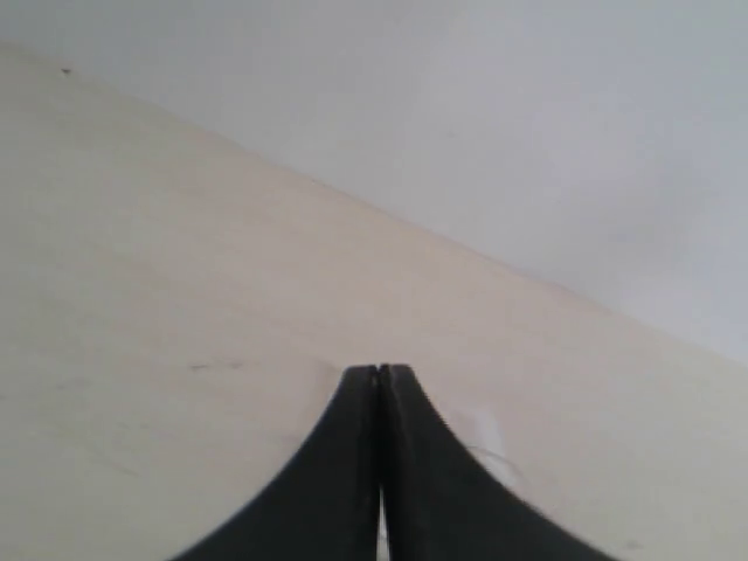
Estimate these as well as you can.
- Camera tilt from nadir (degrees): 61
